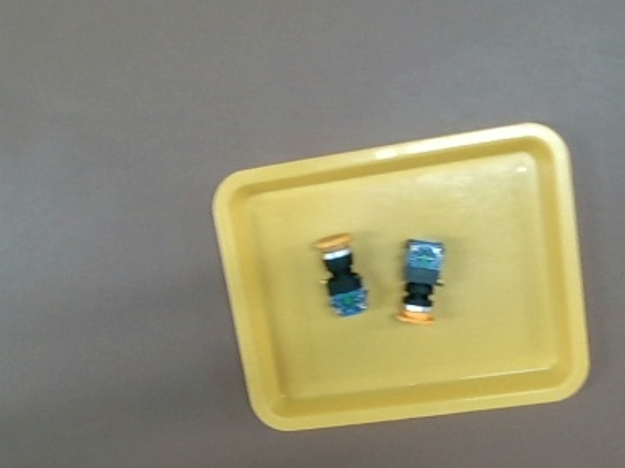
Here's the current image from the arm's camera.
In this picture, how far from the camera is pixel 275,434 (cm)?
about 65.3 centimetres

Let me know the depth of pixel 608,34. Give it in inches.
about 22.2 inches

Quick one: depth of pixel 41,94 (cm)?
about 66.3 centimetres

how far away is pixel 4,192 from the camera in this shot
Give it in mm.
about 681 millimetres

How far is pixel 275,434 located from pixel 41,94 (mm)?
about 426 millimetres

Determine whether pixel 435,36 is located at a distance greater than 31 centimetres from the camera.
yes

